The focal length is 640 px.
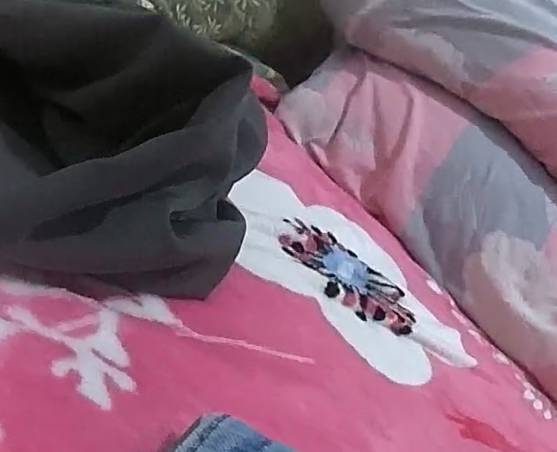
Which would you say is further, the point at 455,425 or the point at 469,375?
the point at 469,375

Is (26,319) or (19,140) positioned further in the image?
(19,140)

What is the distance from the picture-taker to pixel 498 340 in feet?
2.08

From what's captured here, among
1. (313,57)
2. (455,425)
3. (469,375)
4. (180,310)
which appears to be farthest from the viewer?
(313,57)

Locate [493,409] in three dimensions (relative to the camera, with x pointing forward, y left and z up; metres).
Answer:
(0.461, -0.166, -0.137)

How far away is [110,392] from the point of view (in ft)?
0.61

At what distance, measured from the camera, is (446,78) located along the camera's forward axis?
0.70 metres

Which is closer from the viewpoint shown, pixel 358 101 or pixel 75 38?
pixel 75 38

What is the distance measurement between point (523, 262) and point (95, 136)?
52.8 centimetres

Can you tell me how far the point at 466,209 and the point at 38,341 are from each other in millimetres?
549

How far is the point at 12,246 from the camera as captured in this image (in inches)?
7.17

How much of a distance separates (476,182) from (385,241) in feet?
0.42

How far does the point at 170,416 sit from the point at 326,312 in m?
0.20

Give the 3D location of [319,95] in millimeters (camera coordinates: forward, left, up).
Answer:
(740, -46, 154)

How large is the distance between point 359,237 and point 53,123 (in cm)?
37.6

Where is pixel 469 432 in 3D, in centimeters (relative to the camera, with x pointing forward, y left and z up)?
(39.8, -12.7, -13.4)

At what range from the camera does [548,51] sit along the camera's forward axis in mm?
670

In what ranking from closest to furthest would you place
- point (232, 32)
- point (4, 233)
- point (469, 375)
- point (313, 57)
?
1. point (4, 233)
2. point (469, 375)
3. point (232, 32)
4. point (313, 57)

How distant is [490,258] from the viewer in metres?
0.64

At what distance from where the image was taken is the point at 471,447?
0.38 metres

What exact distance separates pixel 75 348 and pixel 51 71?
4.13 inches

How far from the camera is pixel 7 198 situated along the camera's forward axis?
0.582 feet

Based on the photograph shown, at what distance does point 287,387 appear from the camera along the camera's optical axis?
274 millimetres
